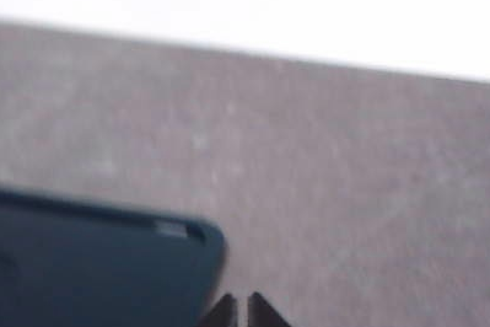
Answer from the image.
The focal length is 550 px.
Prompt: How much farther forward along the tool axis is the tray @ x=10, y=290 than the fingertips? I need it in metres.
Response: about 0.156 m

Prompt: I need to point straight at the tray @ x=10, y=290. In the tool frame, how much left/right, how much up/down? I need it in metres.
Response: left 0.125 m, then down 0.096 m

